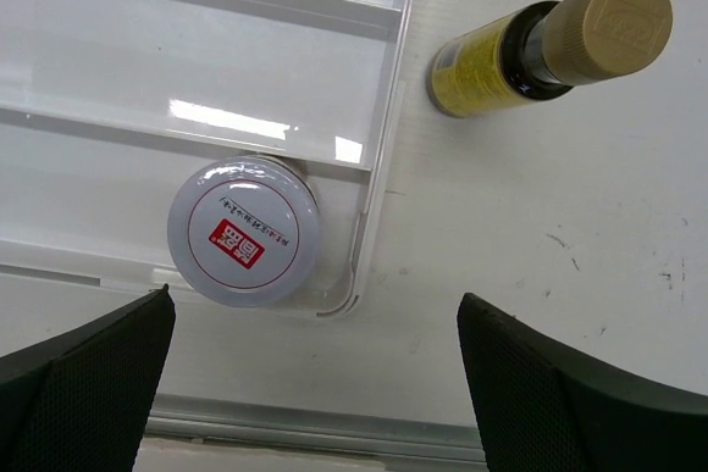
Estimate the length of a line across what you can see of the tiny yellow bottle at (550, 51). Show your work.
Real span ≈ 3.4 cm
Edges: (535, 4), (564, 93)
Apparent span = √((564 − 535)² + (93 − 4)²) = 94 px
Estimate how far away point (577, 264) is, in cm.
31.5
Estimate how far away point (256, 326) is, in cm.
31.0
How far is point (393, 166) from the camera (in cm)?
29.2
